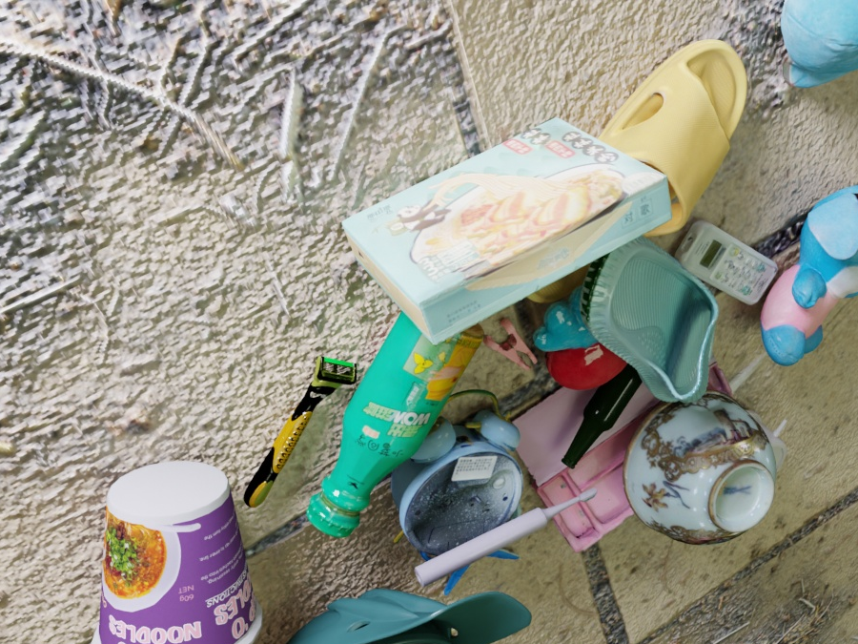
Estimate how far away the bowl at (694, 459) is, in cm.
86.2
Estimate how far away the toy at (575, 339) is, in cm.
77.1
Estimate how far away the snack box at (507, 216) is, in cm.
62.3
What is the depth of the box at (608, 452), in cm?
88.8
